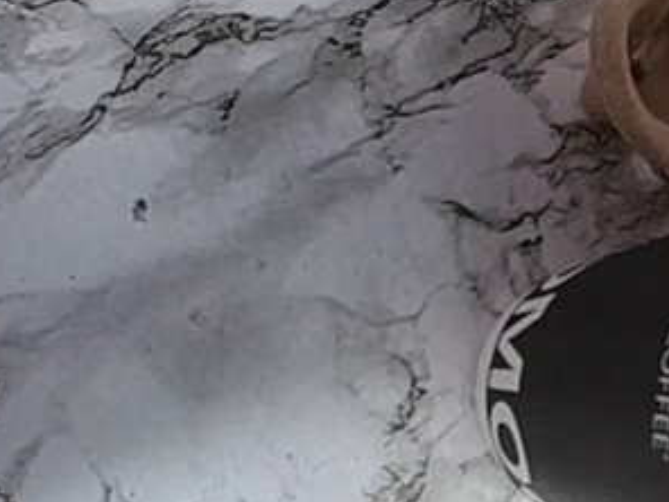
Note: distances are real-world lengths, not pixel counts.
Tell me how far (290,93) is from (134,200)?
0.04 metres

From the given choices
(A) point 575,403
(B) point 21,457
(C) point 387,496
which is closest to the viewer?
(A) point 575,403

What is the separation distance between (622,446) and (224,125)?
0.12m

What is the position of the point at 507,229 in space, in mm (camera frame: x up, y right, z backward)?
(6, 45, -195)

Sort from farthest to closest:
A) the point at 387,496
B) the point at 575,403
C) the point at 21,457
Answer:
1. the point at 387,496
2. the point at 21,457
3. the point at 575,403

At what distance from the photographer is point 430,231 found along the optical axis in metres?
0.19

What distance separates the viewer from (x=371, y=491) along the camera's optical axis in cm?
17.9

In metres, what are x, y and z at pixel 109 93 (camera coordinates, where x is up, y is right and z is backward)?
(0.038, -0.053, -0.173)

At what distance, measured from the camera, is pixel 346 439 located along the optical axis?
0.586ft

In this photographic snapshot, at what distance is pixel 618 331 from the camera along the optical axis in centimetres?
11.4

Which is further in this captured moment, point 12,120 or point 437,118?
point 437,118

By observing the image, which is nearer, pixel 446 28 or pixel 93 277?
pixel 93 277

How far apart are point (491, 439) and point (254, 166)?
0.09 metres

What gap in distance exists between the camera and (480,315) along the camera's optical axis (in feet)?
0.63

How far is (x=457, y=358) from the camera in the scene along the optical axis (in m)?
0.19

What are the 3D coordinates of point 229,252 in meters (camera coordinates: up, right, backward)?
(0.000, -0.024, -0.177)

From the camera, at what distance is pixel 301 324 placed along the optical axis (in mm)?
179

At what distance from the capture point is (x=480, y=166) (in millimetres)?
195

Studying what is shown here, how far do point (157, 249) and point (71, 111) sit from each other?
3.9 cm

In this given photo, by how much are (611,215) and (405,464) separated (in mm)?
90

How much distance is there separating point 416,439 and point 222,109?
0.305 feet

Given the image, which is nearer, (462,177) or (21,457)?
(21,457)

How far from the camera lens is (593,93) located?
203mm
